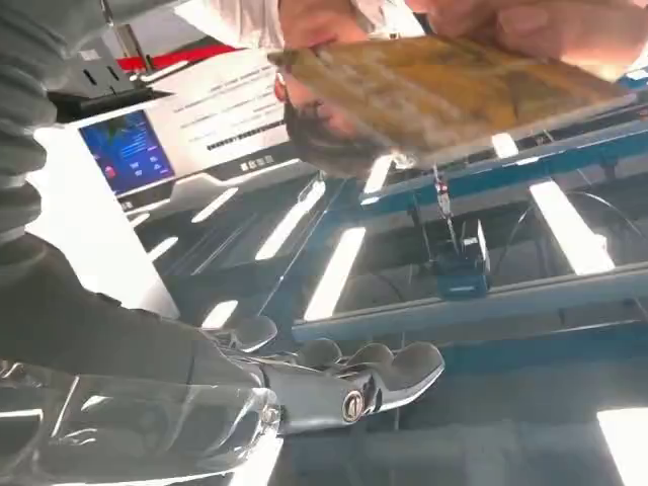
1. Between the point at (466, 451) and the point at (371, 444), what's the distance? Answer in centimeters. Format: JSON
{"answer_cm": 49.2}
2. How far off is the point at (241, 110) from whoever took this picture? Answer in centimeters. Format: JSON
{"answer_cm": 723.3}
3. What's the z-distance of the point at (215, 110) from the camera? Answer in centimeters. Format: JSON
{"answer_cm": 716.3}
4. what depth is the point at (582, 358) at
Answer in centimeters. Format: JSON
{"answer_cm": 212.2}
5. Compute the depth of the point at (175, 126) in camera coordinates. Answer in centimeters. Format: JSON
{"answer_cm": 709.2}
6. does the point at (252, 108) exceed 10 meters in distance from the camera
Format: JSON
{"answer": false}
